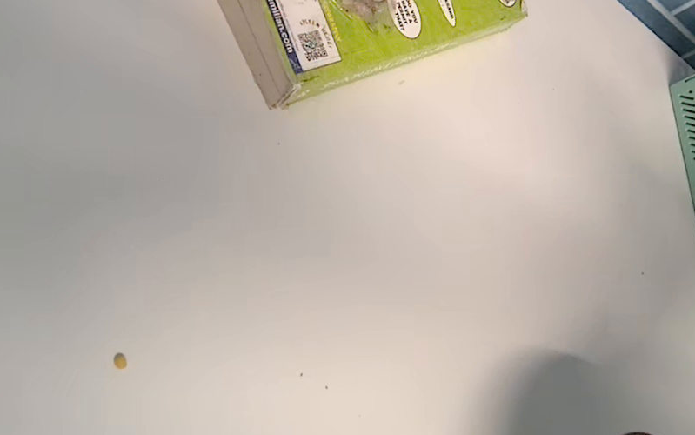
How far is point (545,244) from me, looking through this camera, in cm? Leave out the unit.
34.6
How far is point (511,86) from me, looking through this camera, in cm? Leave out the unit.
36.6
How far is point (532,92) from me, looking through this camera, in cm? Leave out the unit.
37.5
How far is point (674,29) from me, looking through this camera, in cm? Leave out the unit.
52.1
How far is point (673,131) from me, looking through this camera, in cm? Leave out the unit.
47.7
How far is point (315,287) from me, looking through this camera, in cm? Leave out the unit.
25.8
